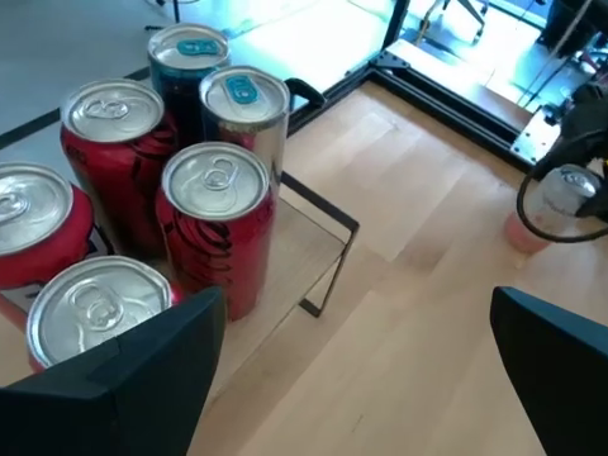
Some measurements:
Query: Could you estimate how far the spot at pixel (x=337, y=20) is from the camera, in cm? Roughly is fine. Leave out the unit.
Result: 259
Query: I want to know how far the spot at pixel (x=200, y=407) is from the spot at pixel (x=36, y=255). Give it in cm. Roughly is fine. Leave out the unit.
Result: 14
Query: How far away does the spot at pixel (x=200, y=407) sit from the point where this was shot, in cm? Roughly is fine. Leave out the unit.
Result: 9
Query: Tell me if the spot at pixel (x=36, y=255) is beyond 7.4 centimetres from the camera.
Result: Yes.
